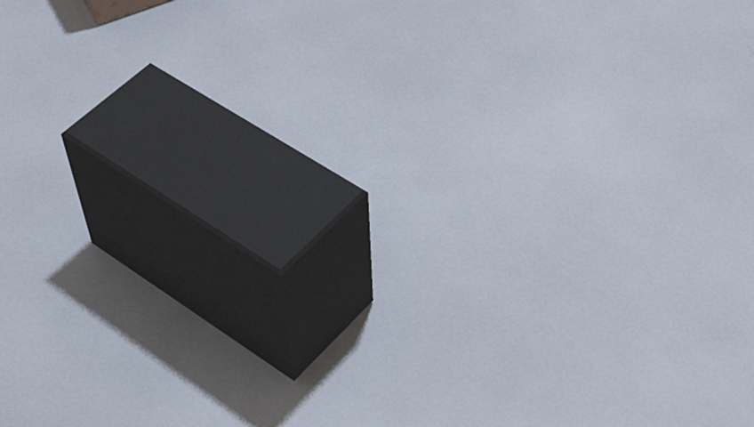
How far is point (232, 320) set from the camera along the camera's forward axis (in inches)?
12.66

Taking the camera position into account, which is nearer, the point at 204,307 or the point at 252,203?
the point at 252,203

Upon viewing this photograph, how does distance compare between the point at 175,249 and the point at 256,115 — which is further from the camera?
the point at 256,115

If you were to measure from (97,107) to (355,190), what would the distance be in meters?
0.06

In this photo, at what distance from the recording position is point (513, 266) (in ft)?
1.12

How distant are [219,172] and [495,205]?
0.08 meters

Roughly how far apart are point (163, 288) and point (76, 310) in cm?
2.1

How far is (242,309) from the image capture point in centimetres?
31.4

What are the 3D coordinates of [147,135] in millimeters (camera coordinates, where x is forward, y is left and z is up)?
(316, 50, 17)

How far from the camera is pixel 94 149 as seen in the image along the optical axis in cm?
31.4

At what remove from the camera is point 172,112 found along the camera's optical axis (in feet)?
1.05

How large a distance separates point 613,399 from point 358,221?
2.69 inches

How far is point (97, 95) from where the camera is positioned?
380 millimetres

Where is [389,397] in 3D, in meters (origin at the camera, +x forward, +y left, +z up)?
(0.318, -0.003, -0.040)

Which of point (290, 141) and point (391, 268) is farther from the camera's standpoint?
point (290, 141)

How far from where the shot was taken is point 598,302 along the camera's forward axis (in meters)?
0.33

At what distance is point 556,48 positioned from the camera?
0.39 meters
